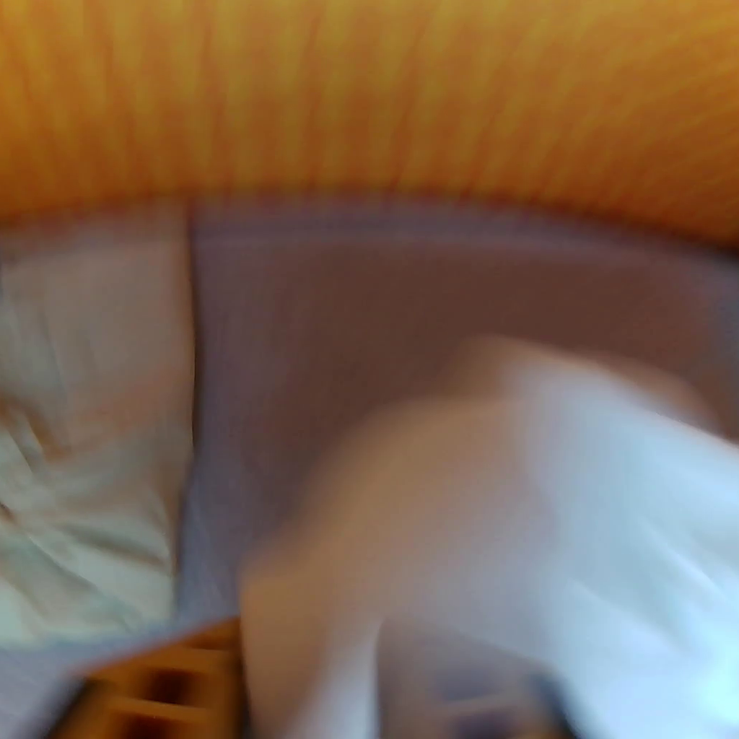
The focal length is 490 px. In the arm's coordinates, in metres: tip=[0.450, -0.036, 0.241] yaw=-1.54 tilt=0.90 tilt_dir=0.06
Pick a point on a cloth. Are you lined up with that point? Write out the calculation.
Cloth: at (53, 429)
Spot straight below the gripper: (288, 594)
Offset right in the image ~ -0.160 m
Offset up in the image ~ 0.103 m
Image right, in the arm's axes = (cos(yaw), sin(yaw)) = (cos(-1.54), sin(-1.54)) = (0.031, -1.000)
Image up, in the arm's axes = (-sin(yaw), cos(yaw)) = (1.000, 0.031)
Move = offset right * image right + offset up * image up = -0.160 * (0.031, -1.000) + 0.103 * (1.000, 0.031) = (0.098, 0.163) m
Goal = tip + move = (0.450, -0.036) + (0.098, 0.163) = (0.548, 0.127) m
Distance to move = sqrt(0.098**2 + 0.163**2) = 0.190 m
Lined up (within 0.02 m)? 0.190 >= 0.02, so no
